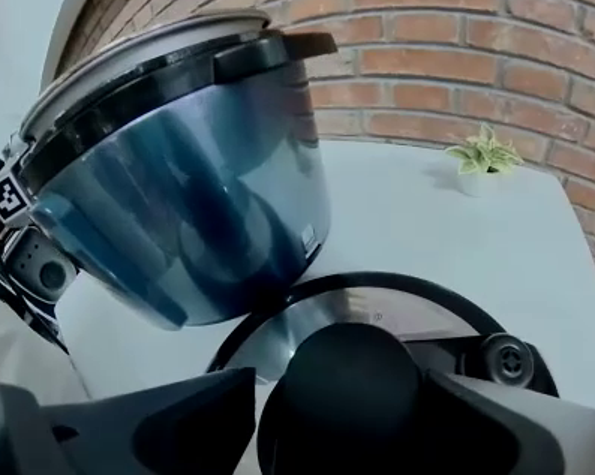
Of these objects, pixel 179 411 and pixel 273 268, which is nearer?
pixel 179 411

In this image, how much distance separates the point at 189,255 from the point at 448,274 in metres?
0.21

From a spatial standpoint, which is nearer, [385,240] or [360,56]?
[385,240]

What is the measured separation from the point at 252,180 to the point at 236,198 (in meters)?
0.01

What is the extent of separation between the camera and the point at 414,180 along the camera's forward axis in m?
0.30

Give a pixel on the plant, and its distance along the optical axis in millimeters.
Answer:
[481, 158], 205 millimeters

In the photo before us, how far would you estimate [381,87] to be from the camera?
0.36m

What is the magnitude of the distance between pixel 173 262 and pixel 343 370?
0.12 m

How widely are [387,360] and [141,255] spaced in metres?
0.14

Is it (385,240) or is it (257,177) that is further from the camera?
(385,240)

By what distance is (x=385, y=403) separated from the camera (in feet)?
0.24

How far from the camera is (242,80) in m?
0.10

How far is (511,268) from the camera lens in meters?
0.16

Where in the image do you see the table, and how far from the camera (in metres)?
[460,240], 0.203 metres

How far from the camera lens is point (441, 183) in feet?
0.93

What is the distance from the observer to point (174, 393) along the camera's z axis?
0.07 m

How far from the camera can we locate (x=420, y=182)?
11.62 inches

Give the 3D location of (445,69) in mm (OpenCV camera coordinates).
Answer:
(221, -281, 277)

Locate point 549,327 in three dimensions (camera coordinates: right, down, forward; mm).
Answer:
(210, 72, 110)
